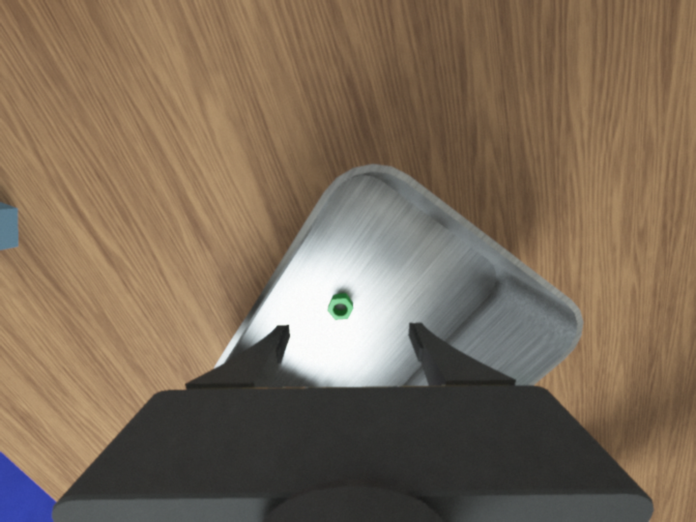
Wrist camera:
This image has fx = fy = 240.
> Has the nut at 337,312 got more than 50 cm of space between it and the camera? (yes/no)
no
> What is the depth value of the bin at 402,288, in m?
approximately 0.198 m
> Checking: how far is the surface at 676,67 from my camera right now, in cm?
approximately 15.2 cm
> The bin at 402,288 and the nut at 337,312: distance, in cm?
approximately 5.7 cm
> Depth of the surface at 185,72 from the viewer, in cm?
approximately 15.4 cm
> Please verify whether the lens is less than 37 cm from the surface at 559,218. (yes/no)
yes
